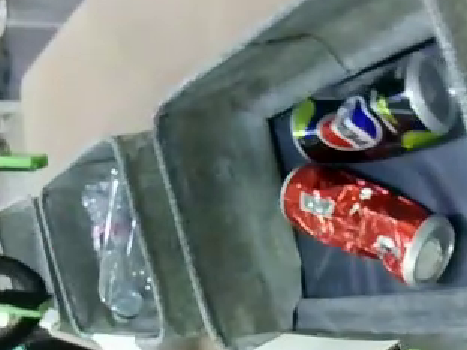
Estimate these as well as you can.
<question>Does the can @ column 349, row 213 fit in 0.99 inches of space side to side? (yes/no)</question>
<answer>No.</answer>
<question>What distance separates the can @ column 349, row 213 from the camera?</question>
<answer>About 14 inches.</answer>
